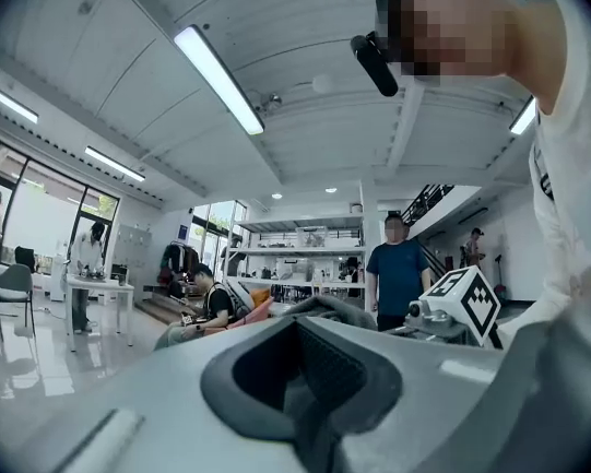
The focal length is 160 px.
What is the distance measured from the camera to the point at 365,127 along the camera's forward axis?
1.771 m

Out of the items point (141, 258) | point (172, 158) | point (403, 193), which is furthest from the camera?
point (403, 193)

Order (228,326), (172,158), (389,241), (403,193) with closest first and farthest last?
(228,326) < (389,241) < (172,158) < (403,193)

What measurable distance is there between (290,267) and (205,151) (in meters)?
2.221

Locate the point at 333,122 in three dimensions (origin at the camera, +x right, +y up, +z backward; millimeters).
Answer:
(473, 1399, -1771)

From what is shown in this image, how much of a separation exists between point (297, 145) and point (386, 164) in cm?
148.6

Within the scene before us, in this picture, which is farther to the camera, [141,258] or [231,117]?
[141,258]

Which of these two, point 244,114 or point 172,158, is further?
point 172,158

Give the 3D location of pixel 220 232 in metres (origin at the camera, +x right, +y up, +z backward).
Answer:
(-3.245, 0.185, -6.742)

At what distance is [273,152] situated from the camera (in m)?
2.352

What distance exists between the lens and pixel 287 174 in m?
2.929

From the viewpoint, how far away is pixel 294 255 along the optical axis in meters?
2.324

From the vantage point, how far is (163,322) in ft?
7.694

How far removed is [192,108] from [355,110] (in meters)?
1.927

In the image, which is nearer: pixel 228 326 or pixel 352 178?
pixel 228 326

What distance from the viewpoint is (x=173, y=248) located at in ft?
13.825

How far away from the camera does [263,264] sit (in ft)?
9.608

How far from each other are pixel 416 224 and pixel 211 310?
644.0 centimetres

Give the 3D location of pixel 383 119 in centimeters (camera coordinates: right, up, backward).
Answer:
(107.0, 140.9, -160.9)

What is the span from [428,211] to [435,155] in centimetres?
305.3

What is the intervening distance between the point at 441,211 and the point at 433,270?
5.893 ft

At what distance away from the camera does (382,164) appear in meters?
2.428

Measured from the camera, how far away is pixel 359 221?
213.4 cm
